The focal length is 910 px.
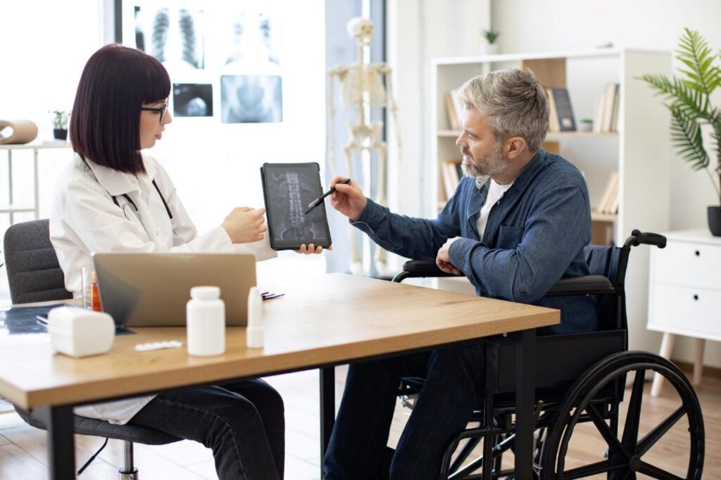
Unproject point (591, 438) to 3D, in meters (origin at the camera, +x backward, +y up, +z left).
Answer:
(-3.36, -0.74, -0.86)

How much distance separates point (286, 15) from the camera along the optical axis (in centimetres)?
475

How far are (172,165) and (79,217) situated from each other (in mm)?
2345

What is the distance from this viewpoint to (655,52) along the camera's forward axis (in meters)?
4.08

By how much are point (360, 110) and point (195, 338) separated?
327 centimetres

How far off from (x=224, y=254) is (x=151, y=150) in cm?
267

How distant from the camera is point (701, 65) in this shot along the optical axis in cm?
385

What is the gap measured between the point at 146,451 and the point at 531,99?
6.18 feet

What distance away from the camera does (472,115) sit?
2357mm

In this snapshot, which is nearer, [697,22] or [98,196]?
[98,196]

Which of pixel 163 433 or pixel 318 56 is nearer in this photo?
pixel 163 433

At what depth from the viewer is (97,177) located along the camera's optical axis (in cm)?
212

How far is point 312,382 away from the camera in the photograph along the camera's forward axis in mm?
4145

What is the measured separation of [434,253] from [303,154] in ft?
7.91

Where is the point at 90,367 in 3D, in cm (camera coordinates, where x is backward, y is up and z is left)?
(-144, -20, 43)

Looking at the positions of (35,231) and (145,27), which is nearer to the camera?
(35,231)

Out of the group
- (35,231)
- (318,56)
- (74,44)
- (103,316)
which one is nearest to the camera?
(103,316)

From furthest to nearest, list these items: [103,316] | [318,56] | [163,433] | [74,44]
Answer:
[318,56] → [74,44] → [163,433] → [103,316]

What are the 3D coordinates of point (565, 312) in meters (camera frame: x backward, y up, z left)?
(-2.30, -0.18, -0.52)

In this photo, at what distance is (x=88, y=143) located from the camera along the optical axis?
2.13 meters

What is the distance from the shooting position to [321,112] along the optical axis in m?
4.95

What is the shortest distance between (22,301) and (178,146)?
7.21 feet

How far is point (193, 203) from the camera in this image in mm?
4430
